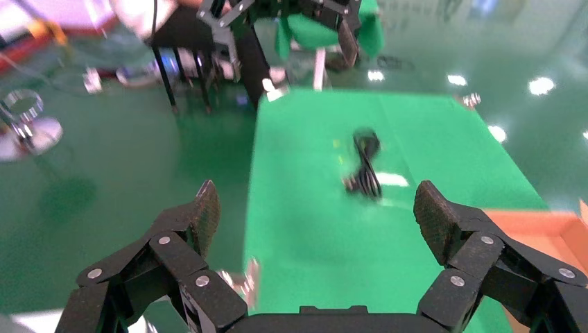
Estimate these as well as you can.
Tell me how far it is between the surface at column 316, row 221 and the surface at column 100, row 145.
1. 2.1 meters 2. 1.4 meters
2

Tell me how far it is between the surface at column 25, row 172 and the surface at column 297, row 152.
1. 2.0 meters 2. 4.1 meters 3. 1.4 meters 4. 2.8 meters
3

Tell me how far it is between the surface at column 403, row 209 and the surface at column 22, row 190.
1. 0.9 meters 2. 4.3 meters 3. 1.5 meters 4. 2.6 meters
3

